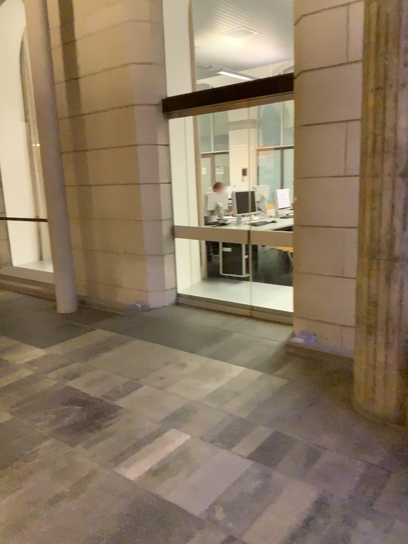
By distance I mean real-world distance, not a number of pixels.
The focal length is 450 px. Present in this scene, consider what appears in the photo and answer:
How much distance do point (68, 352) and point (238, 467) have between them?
2028mm

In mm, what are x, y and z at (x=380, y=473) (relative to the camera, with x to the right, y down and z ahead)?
(822, 964, 2096)

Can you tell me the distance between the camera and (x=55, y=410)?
2.81m

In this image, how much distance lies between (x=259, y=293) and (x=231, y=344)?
3.76ft

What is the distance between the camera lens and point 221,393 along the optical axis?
9.64 feet

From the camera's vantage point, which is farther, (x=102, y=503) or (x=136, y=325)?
(x=136, y=325)

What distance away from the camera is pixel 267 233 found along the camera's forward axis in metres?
4.25

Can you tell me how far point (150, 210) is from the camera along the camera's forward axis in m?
4.82

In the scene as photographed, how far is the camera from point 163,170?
15.6 ft

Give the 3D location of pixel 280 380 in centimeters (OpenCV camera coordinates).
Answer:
(53, 78, 310)

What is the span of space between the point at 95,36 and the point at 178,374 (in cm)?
356

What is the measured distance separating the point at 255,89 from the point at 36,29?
7.44 ft

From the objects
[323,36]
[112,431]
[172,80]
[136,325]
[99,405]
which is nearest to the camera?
[112,431]

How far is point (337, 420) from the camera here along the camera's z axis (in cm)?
256

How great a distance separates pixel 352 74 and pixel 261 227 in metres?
1.57

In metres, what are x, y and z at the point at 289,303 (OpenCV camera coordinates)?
(0.85, 0.38, 4.48)

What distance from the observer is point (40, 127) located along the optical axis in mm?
4652

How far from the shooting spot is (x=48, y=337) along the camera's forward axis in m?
4.11

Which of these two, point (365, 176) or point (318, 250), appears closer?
point (365, 176)

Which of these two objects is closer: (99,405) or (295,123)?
(99,405)

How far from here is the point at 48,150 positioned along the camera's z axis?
15.4ft

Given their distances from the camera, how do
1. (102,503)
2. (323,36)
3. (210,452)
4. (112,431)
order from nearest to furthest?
1. (102,503)
2. (210,452)
3. (112,431)
4. (323,36)

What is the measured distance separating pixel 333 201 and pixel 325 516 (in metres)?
2.28
